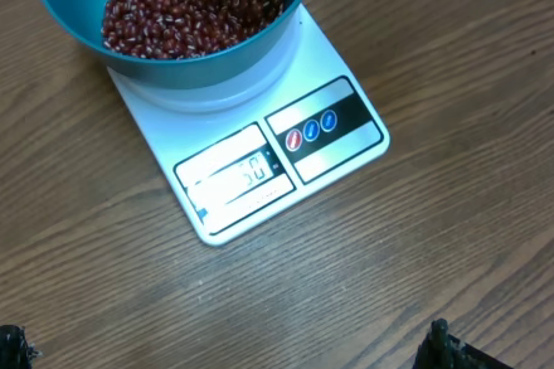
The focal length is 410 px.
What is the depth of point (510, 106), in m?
0.305
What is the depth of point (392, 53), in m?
0.319
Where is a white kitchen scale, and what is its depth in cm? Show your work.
Pixel: (256, 139)
Endpoints: (159, 161), (343, 60)
Size in pixels = sqrt((343 - 159)**2 + (161 - 60)**2) = 210 px
Real size ~ 15.1 cm
Depth = focal length * real size / size in pixels = 410 * 15.1 / 210 = 29.5 cm
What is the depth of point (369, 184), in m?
0.295
